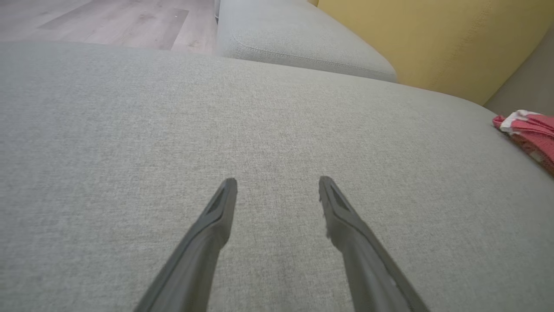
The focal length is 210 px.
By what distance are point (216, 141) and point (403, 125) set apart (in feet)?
0.80

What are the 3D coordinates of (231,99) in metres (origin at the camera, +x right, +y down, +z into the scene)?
(-0.051, -0.075, 0.238)

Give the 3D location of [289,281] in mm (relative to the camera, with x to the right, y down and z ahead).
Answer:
(8, 70, 127)

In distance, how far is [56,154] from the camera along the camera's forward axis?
0.15 m

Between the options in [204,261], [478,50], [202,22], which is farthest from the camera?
[202,22]

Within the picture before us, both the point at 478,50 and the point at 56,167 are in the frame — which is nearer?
the point at 56,167

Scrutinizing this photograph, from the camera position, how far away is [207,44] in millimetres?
1391

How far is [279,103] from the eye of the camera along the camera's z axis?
0.25m

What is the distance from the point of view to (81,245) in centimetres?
11.3

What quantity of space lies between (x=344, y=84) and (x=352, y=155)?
18.4cm

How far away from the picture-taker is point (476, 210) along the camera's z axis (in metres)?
0.20

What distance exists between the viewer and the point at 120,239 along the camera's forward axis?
0.395 feet

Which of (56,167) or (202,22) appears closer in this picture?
(56,167)

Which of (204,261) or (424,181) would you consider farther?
(424,181)

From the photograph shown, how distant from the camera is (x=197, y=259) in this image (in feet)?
0.22

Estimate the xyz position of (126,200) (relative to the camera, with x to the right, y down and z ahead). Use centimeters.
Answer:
(-9.8, 2.3, 13.5)

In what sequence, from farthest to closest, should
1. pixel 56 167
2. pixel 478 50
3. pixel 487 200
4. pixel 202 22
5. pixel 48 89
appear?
pixel 202 22, pixel 478 50, pixel 487 200, pixel 48 89, pixel 56 167

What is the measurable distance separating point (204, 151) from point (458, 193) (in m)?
0.25

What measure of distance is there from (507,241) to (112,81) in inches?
17.04

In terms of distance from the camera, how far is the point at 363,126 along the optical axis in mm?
253

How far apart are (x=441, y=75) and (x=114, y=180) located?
0.83 m

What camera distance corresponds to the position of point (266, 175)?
0.566ft

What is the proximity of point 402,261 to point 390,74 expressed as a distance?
691mm
